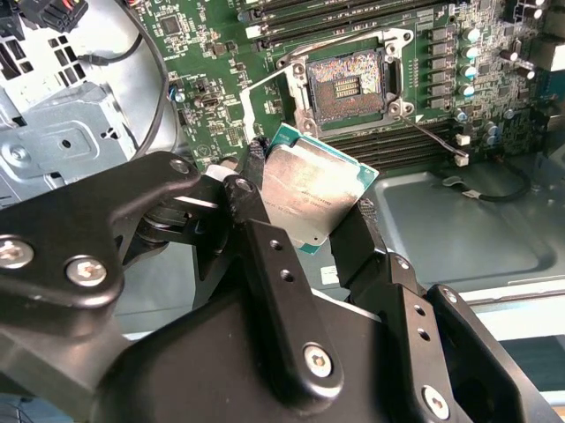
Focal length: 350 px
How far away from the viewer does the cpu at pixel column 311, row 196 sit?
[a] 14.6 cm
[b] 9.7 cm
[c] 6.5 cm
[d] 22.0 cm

a

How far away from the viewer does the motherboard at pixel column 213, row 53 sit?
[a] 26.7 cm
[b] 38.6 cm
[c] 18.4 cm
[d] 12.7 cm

a

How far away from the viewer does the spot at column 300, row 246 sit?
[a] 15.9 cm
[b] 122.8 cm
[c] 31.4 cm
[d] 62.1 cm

a

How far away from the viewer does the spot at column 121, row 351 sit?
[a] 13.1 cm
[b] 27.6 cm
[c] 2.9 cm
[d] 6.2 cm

d

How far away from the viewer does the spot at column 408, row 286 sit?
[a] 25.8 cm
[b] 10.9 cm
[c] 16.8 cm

b

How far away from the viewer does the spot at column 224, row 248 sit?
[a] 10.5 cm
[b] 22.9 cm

a

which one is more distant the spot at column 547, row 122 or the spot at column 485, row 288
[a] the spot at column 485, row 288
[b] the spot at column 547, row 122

b

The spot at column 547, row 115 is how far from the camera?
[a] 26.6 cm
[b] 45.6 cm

a

